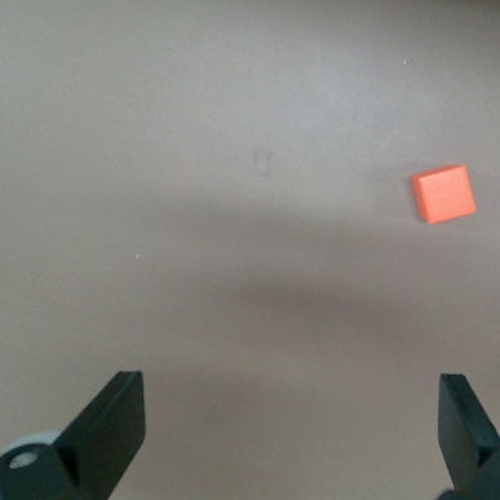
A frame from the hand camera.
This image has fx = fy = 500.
tool tip to the orange cube at <442, 189> along axis (millimetres) ... 352
Gripper-view vertical move to the orange cube at <442, 189> ... up
the orange cube at <442, 189> sideways distance from gripper (millimetres; positive means right) ... 130
